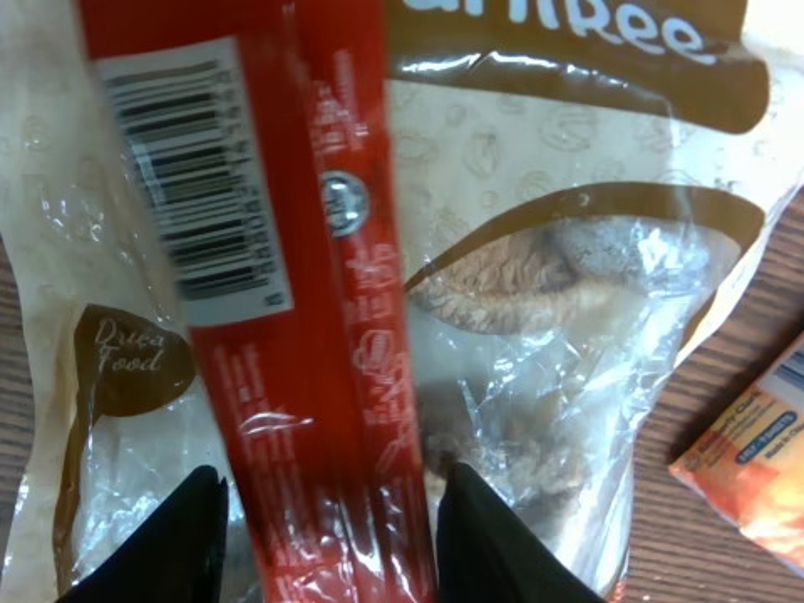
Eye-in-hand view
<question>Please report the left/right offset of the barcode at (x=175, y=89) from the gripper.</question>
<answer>1.5 cm left</answer>
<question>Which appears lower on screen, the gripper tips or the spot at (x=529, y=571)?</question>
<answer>the spot at (x=529, y=571)</answer>
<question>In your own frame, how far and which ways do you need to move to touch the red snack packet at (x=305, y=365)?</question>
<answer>0.1 cm left, 3.4 cm up, 1.2 cm back</answer>
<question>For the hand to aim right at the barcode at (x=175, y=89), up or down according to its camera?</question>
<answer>up</answer>
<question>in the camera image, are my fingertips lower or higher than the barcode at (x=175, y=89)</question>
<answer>lower</answer>
